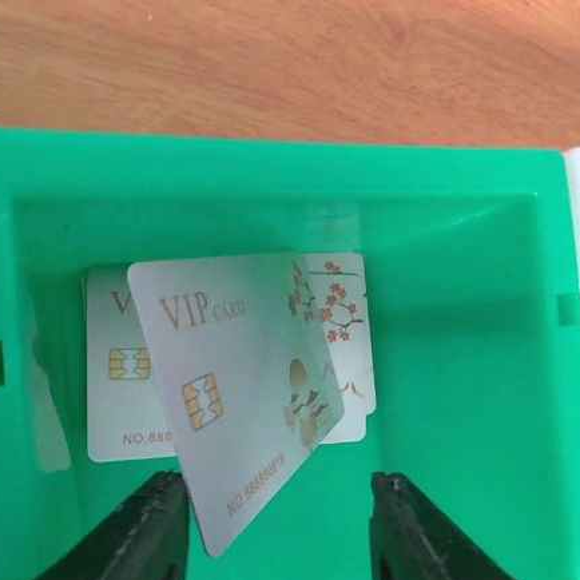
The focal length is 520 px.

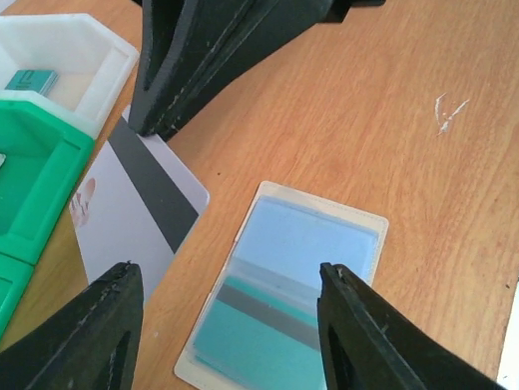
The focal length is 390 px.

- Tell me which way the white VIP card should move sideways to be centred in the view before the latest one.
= right
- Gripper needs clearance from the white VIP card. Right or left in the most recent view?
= right
